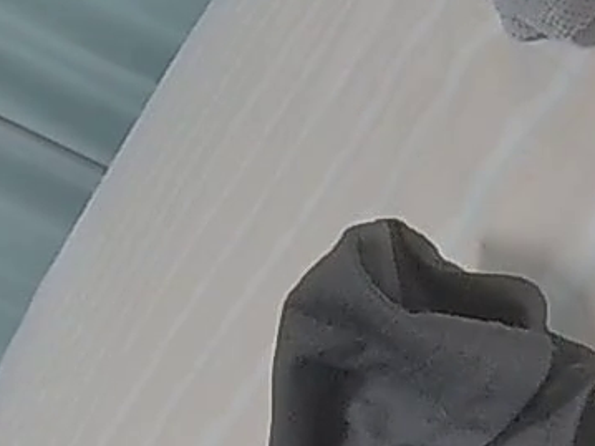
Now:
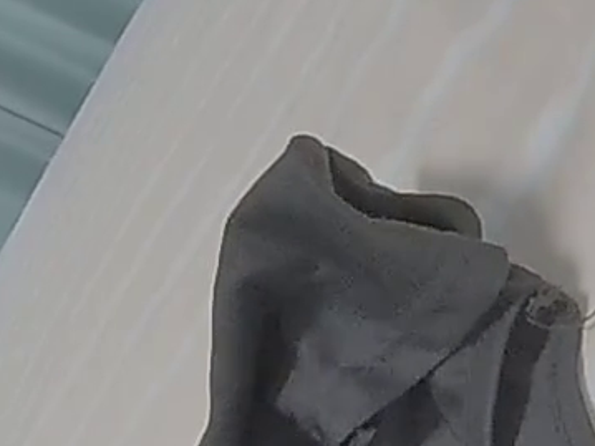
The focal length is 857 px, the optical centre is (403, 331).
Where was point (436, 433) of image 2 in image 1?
out of view
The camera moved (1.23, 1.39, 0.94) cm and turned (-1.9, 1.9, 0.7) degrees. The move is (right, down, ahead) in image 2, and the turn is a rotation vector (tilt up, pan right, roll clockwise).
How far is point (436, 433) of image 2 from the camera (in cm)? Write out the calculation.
In image 1: out of view, so can't triangulate
Depth by eye ≈ 24.0 cm
